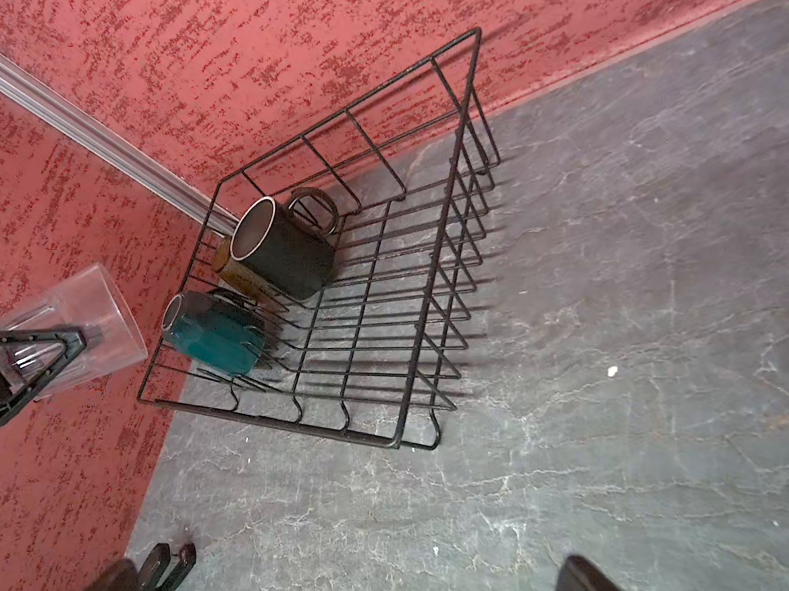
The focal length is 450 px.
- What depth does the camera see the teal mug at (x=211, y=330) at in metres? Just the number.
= 0.557
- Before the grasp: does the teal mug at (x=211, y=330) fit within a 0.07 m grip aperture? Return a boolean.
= false
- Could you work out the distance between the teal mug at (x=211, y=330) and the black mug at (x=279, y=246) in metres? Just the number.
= 0.134
